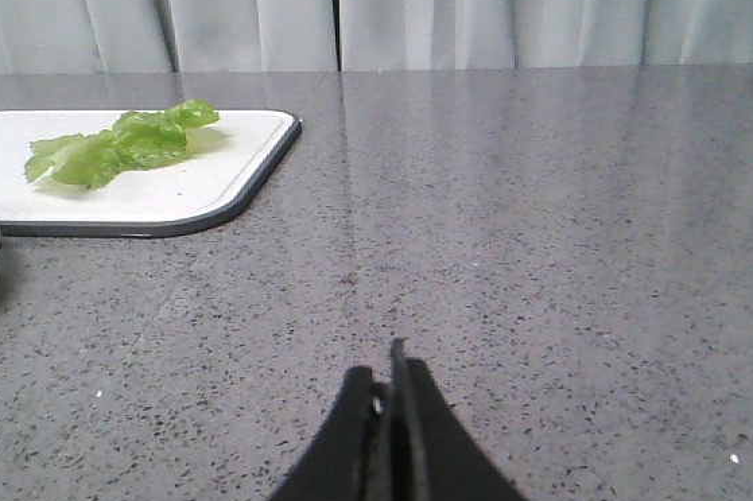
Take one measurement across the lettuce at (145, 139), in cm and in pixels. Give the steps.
Actual size ≈ 13.5 cm
Endpoints: (25, 177), (218, 116)
Apparent size = √((218 - 25)² + (177 - 116)²) = 202 px
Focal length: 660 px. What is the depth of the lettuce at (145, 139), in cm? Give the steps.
Distance = focal length · actual size / apparent size = 660 · 13.5 / 202 = 44.1 cm
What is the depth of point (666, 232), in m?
0.36
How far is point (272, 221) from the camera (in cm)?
39.3
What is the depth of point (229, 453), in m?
0.23
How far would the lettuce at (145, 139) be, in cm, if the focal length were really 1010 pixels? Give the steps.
Distance = focal length · actual size / apparent size = 1010 · 13.5 / 202 = 67.5 cm
